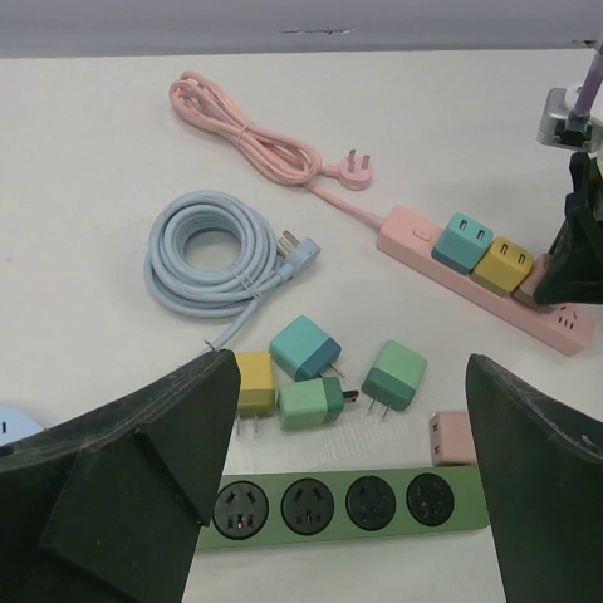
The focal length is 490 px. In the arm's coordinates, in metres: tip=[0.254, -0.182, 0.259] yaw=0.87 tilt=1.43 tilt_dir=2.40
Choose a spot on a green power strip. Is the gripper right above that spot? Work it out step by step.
Green power strip: at (273, 509)
Spot straight below the gripper: (280, 488)
Gap right in the image ≈ -0.003 m
Gap up in the image ≈ -0.013 m
Image right, in the arm's axes = (cos(yaw), sin(yaw)) = (cos(0.87), sin(0.87)) = (0.645, 0.764)
Image up, in the arm's axes = (-sin(yaw), cos(yaw)) = (-0.764, 0.645)
Move = gap right × image right + gap up × image up = -0.003 × (0.645, 0.764) + (-0.013) × (-0.764, 0.645) = (0.008, -0.011) m
Target = tip + move = (0.254, -0.182) + (0.008, -0.011) = (0.262, -0.193) m
Length of the move = √(0.008² + (-0.011)²) = 0.014 m
Lined up (within 0.02 m)? 0.014 < 0.02, so yes
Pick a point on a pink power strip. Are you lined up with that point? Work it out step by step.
Pink power strip: at (406, 238)
Spot straight below the gripper: (280, 488)
Gap right in the image ≈ 0.096 m
Gap up in the image ≈ 0.233 m
Image right, in the arm's axes = (cos(yaw), sin(yaw)) = (cos(0.87), sin(0.87)) = (0.645, 0.764)
Image up, in the arm's axes = (-sin(yaw), cos(yaw)) = (-0.764, 0.645)
Move = gap right × image right + gap up × image up = 0.096 × (0.645, 0.764) + 0.233 × (-0.764, 0.645) = (-0.116, 0.224) m
Target = tip + move = (0.254, -0.182) + (-0.116, 0.224) = (0.138, 0.042) m
Length of the move = √((-0.116)² + 0.224²) = 0.252 m
Lined up (within 0.02 m)? 0.252 ≥ 0.02, so no
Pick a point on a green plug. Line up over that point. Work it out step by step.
Green plug: at (395, 376)
Spot straight below the gripper: (280, 488)
Gap right in the image ≈ 0.083 m
Gap up in the image ≈ 0.092 m
Image right, in the arm's axes = (cos(yaw), sin(yaw)) = (cos(0.87), sin(0.87)) = (0.645, 0.764)
Image up, in the arm's axes = (-sin(yaw), cos(yaw)) = (-0.764, 0.645)
Move = gap right × image right + gap up × image up = 0.083 × (0.645, 0.764) + 0.092 × (-0.764, 0.645) = (-0.017, 0.123) m
Target = tip + move = (0.254, -0.182) + (-0.017, 0.123) = (0.237, -0.059) m
Length of the move = √((-0.017)² + 0.123²) = 0.124 m
Already lined up (within 0.02 m)? 0.124 ≥ 0.02, so no
